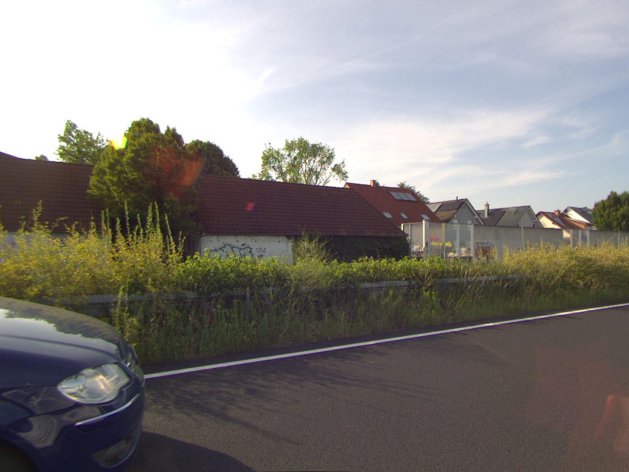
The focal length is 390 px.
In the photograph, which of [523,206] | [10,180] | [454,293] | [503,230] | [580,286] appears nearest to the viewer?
[454,293]

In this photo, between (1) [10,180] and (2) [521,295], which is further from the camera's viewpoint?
(1) [10,180]

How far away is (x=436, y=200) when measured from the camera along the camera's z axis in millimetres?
56864

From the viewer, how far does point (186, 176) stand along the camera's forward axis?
2143 cm

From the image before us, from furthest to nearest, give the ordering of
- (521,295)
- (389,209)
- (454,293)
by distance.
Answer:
(389,209), (521,295), (454,293)

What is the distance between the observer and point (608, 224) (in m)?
55.8

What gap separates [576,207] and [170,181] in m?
78.1

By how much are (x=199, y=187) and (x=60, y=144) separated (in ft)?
94.7

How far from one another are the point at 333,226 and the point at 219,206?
865 centimetres

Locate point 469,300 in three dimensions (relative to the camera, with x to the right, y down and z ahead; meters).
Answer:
(3.33, 1.34, 8.37)

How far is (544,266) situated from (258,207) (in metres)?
19.8

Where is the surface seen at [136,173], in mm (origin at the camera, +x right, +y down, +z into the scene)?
(-9028, -3054, 19606)

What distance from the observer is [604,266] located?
11.8 metres

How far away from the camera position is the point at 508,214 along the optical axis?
199 feet

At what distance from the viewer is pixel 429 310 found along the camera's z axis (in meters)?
7.39

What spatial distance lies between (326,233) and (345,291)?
21388mm

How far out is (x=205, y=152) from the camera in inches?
2193

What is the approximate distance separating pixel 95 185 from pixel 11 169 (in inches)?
211

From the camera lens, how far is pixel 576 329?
22.0 ft

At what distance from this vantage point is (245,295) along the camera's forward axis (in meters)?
5.90

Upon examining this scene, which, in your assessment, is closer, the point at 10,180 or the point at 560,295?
the point at 560,295

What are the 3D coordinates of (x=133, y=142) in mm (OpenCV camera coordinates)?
(-10026, -4998, 21419)

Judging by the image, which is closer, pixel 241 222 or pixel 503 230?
pixel 241 222
